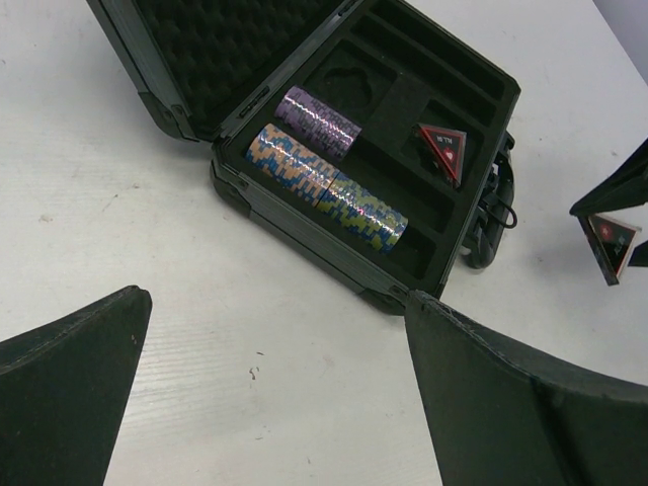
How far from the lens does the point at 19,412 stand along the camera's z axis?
7.6 cm

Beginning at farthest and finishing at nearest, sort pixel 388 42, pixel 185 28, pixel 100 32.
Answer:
pixel 388 42 → pixel 100 32 → pixel 185 28

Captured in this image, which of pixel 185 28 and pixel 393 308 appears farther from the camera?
pixel 393 308

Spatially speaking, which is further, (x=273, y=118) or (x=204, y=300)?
(x=273, y=118)

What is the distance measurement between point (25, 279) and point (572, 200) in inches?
22.61

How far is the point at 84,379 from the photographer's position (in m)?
0.100

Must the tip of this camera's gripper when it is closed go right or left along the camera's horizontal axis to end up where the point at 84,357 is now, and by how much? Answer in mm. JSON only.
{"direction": "left", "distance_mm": 41}

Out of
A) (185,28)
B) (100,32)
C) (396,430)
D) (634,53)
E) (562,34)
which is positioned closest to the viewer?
(185,28)

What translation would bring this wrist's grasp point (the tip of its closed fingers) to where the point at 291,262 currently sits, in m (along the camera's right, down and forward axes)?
(-0.012, -0.002, 0.222)

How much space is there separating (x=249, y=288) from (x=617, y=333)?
1.295 ft

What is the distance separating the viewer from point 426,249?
37.1 cm

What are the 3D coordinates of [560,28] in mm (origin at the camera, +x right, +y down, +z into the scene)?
(378, -344, 732)

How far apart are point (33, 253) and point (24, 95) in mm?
143

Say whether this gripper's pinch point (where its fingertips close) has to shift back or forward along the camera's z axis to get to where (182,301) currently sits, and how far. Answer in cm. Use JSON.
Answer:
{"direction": "forward", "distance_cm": 17.4}

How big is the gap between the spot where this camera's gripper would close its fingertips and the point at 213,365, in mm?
189

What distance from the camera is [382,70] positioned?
449 mm

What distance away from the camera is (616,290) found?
509 mm

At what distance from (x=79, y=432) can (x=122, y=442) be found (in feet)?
0.672

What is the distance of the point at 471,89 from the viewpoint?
0.480 m

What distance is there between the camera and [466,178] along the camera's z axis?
1.382ft

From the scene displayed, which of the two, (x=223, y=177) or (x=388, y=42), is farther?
(x=388, y=42)

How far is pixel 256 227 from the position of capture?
0.372 metres

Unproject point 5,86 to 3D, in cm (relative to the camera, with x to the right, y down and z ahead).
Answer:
(-26.2, -12.9, 33.9)

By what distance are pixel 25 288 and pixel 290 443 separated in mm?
215

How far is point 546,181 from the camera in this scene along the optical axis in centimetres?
54.7

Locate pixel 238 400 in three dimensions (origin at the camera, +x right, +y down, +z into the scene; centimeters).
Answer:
(-6.1, 11.3, 30.8)

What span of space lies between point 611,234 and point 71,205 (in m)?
0.443
